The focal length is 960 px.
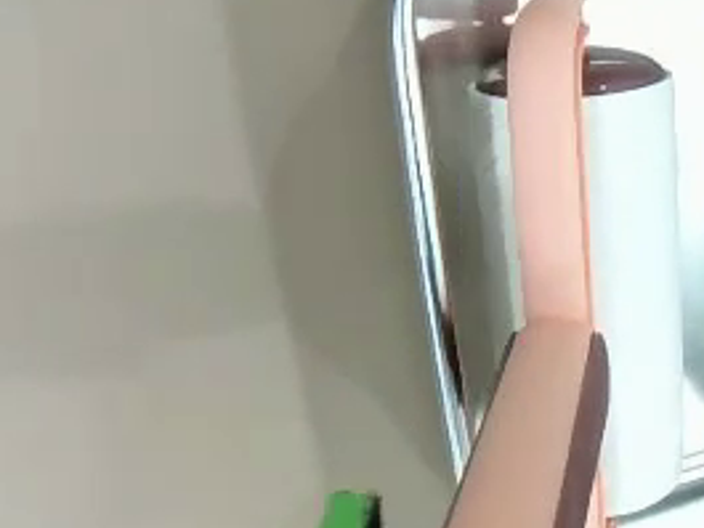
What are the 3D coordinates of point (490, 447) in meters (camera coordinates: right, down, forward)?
(0.020, 0.027, 0.141)

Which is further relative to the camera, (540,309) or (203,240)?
(203,240)

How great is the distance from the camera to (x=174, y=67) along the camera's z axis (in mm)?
212

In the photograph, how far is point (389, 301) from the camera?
237mm

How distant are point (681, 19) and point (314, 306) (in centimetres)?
11.4

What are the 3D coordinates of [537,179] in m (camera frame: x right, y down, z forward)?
(0.032, -0.015, 0.167)

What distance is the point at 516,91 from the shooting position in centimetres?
16.6

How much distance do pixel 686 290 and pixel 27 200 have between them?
0.17m

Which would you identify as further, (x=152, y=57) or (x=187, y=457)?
(x=187, y=457)

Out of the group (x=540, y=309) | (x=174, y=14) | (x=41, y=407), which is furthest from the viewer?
(x=41, y=407)

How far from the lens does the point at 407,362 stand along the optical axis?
0.24 meters

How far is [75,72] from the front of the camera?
0.686 feet

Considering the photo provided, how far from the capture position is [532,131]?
16.5 cm

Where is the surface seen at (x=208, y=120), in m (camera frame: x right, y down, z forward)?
(-0.033, -0.032, 0.217)

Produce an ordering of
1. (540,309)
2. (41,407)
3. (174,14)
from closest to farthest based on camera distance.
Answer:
1. (540,309)
2. (174,14)
3. (41,407)

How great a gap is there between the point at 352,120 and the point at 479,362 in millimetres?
68

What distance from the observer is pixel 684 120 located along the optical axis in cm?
23.1

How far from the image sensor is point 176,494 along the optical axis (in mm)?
246

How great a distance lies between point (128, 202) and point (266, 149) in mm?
34

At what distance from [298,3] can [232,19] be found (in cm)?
1.5

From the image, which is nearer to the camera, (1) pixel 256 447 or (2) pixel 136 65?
(2) pixel 136 65

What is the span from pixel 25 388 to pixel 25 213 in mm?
44

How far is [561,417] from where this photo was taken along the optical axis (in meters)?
0.14
